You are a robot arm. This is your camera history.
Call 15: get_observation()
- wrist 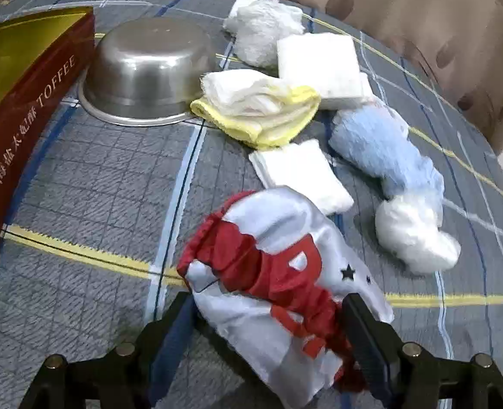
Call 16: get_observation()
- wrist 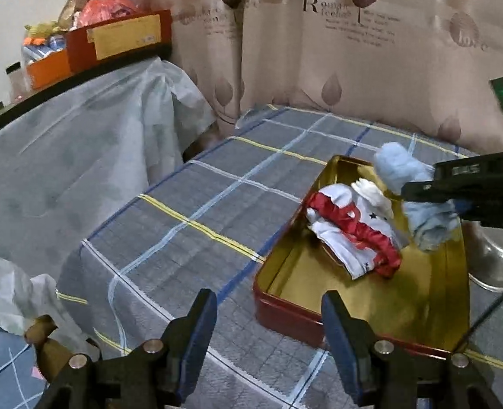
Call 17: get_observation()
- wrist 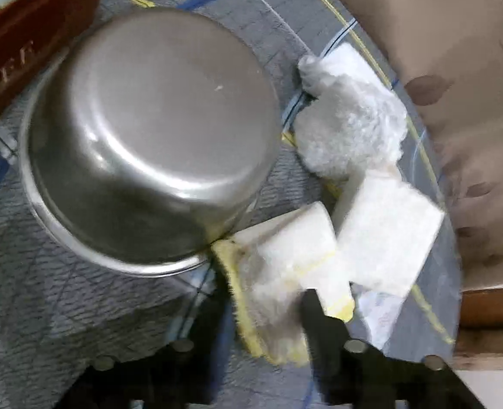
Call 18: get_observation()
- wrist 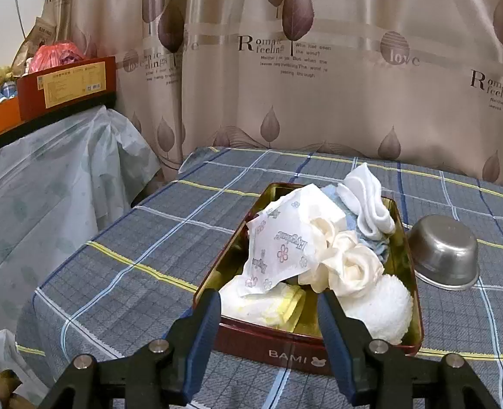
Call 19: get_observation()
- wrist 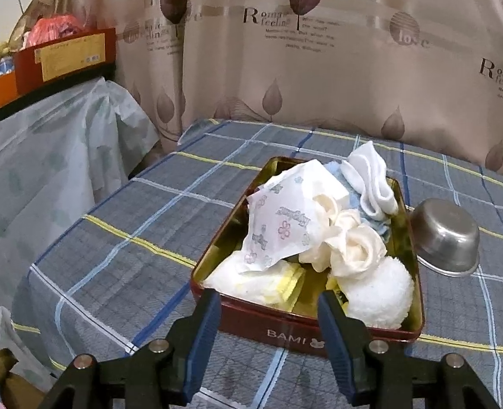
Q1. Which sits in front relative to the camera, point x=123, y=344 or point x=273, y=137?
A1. Point x=123, y=344 is the nearer one.

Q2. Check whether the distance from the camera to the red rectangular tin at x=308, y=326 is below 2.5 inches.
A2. No.

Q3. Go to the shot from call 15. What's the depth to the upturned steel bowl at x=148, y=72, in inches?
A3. Roughly 6.0 inches.

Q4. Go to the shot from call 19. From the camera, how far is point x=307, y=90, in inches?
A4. About 21.6 inches from the camera.

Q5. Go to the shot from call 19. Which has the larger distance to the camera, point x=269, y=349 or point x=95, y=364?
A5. Point x=269, y=349 is more distant.

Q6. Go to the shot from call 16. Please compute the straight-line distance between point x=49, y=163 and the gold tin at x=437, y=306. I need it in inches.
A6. Approximately 32.0 inches.

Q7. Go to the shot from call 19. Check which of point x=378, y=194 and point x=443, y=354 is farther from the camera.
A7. Point x=378, y=194 is farther.

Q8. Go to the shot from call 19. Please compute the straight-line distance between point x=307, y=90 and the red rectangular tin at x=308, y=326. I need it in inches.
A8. Straight line: 20.6 inches.

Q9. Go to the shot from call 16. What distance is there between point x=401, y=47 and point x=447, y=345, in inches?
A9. That's roughly 20.2 inches.

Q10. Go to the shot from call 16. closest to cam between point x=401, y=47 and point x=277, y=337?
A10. Point x=277, y=337 is nearer.

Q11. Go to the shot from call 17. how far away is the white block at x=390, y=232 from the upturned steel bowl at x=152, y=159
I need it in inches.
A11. It comes to 5.3 inches.

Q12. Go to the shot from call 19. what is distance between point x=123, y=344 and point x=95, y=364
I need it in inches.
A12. Straight line: 5.4 inches.

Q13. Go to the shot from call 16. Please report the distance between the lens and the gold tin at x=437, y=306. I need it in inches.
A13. I'd estimate 7.7 inches.

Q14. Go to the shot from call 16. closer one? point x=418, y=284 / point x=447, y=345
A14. Point x=447, y=345, I think.

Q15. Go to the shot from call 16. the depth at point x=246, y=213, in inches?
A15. Maybe 12.8 inches.

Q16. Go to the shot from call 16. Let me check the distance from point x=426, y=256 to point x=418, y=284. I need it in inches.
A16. The distance is about 1.8 inches.

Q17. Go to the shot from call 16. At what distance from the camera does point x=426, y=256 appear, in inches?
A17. Estimated at 9.8 inches.

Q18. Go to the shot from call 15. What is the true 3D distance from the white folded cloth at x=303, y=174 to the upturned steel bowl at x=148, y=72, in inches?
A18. ~4.9 inches

